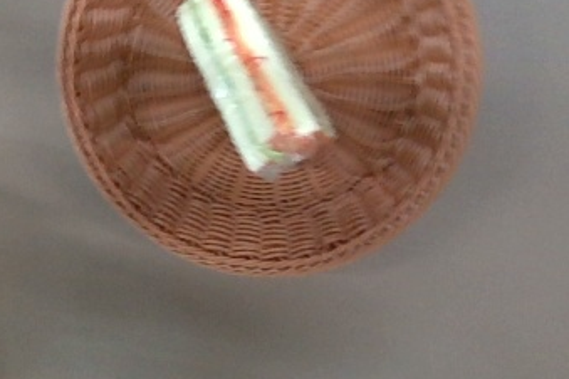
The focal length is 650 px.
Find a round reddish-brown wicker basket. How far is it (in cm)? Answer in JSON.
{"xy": [131, 193], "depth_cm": 50.2}
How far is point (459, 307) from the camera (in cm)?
56.3
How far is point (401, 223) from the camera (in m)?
0.479
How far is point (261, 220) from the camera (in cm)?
52.8
